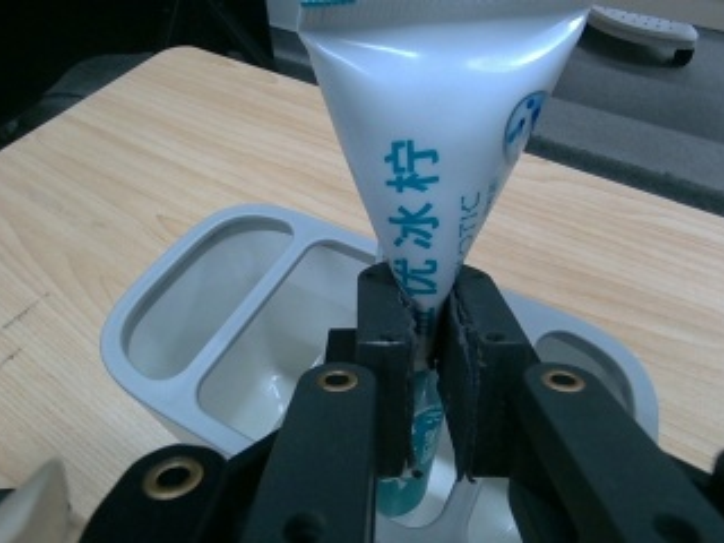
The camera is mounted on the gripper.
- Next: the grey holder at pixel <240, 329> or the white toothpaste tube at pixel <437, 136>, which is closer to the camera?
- the white toothpaste tube
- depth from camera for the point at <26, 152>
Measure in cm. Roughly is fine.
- 38 cm
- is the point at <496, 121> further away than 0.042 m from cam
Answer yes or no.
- yes
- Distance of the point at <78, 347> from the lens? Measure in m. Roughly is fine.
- 0.27 m
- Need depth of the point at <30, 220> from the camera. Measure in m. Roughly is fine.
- 0.34 m
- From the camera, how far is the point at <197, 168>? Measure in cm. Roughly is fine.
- 36 cm
